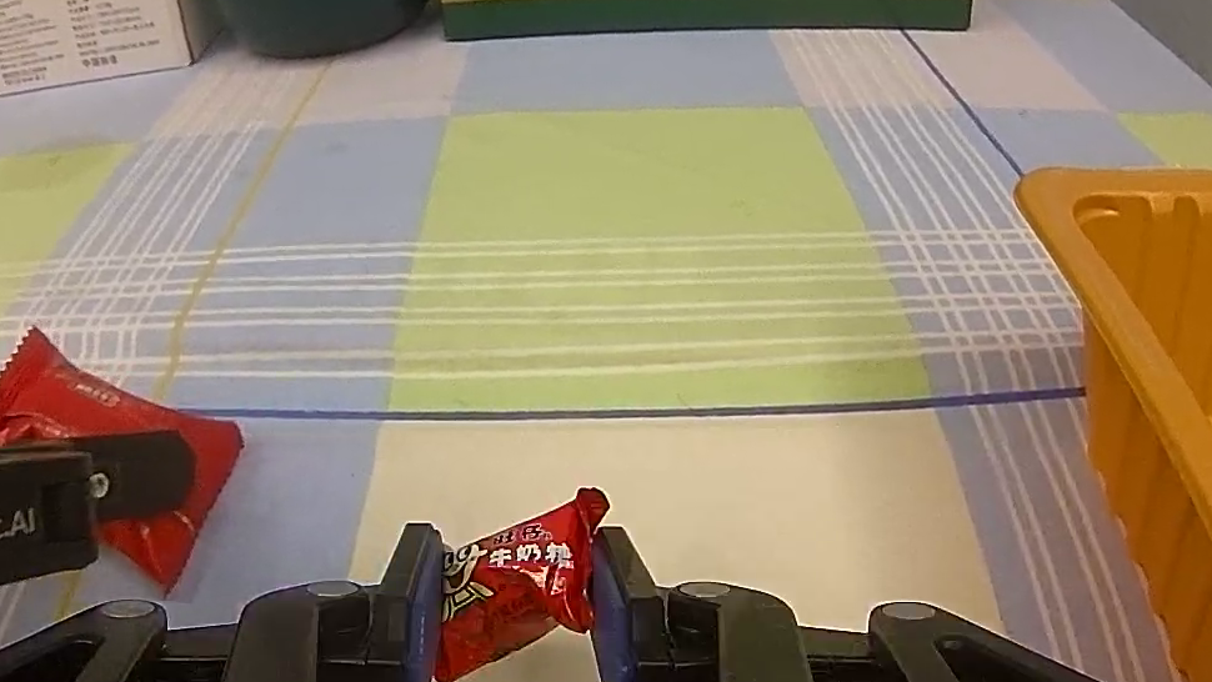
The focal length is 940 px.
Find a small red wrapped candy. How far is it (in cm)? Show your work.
Pixel: (517, 575)
Edge pixels: (499, 531), (540, 639)
Span in the image = sqrt((540 - 499)^2 + (639 - 531)^2) = 116 px
Physical span ≈ 1.8 cm
Depth = focal length * physical span / span in the image = 940 * 1.8 / 116 = 14.6 cm
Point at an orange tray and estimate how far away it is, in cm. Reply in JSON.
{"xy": [1142, 337], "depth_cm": 15.0}
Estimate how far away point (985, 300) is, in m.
0.261
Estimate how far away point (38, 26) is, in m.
0.459
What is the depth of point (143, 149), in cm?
39.6
